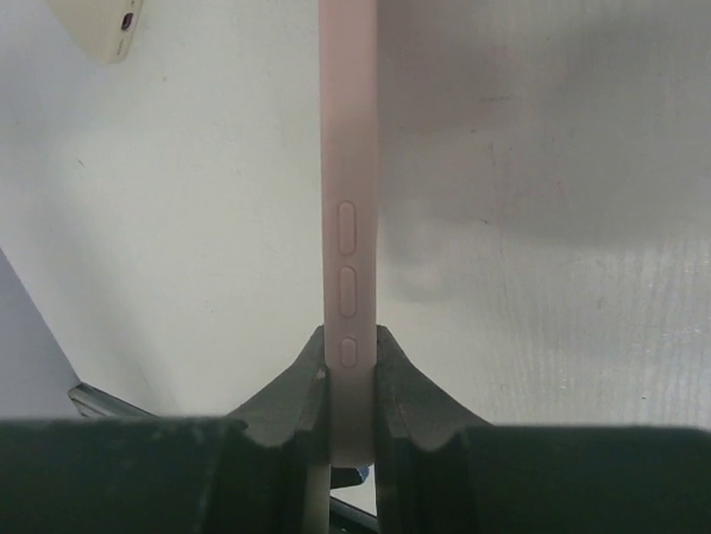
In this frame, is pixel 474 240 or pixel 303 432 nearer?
pixel 303 432

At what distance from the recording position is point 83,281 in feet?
1.419

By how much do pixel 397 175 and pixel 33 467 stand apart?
16.5cm

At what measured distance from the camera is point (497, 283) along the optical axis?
180 mm

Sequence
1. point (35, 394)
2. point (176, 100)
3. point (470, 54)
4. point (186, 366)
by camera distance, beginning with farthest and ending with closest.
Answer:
point (35, 394), point (186, 366), point (176, 100), point (470, 54)

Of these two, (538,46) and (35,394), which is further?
(35,394)

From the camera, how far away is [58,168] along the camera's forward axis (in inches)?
13.83

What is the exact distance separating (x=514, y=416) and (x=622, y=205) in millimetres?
109

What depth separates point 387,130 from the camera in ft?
0.582

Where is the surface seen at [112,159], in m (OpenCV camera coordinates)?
(-0.158, -0.069, 0.302)

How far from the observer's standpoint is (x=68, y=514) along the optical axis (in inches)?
1.18

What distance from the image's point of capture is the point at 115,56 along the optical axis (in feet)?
0.784

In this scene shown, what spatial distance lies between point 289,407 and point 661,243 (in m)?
0.125

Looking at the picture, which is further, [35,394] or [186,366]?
[35,394]

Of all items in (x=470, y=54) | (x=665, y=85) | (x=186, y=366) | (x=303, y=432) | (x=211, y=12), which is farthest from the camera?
(x=186, y=366)

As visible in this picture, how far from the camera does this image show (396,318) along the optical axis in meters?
0.221

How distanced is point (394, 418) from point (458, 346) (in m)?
0.137

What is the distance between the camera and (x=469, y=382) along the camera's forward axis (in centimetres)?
21.4

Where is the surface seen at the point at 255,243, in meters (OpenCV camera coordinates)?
(-0.055, -0.013, 0.256)

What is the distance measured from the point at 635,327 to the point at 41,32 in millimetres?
348

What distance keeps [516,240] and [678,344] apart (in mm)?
63

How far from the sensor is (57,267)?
17.94 inches

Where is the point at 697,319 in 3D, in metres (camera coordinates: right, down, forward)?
(0.108, 0.017, 0.144)
